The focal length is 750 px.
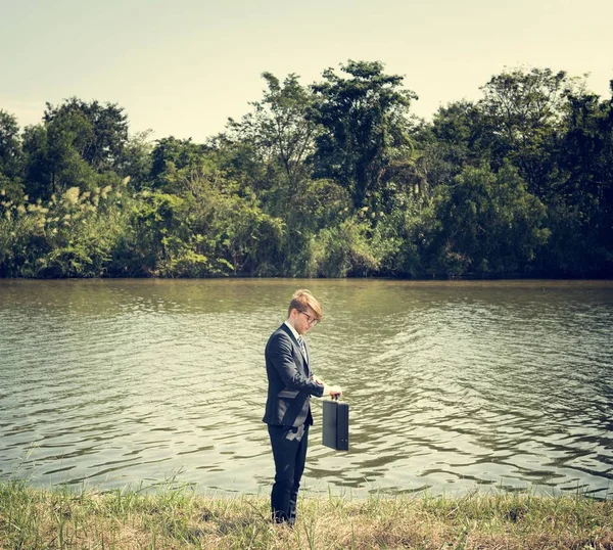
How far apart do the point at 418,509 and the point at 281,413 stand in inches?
69.7

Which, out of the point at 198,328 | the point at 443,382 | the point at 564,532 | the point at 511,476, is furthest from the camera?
the point at 198,328

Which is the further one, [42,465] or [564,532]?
[42,465]

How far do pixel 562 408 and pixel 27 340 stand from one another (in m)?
14.5

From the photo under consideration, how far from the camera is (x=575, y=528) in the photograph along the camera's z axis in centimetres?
611

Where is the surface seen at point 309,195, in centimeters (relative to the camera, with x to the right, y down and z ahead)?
(19, -580, 5522)

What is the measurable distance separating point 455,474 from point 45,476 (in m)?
5.14

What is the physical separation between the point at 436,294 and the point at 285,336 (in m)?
30.2

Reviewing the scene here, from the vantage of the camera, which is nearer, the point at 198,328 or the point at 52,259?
the point at 198,328

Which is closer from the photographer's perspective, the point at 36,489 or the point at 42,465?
the point at 36,489

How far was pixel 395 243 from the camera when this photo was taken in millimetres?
48844

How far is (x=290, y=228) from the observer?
50500 mm

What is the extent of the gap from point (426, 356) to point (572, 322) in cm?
808

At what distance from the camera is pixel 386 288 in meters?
39.7

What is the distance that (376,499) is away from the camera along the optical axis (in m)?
7.43

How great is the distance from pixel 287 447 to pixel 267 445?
519cm

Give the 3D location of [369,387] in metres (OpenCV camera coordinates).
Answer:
(1.28, 2.30, 15.34)

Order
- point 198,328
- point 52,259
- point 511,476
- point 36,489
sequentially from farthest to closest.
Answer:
point 52,259
point 198,328
point 511,476
point 36,489

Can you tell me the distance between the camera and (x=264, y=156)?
58.8 m

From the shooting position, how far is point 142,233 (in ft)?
159

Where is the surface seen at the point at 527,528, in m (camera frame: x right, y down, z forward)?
(1.80, 2.06, 6.14)

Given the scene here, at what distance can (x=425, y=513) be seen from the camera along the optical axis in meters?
6.59

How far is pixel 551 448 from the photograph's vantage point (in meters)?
10.8
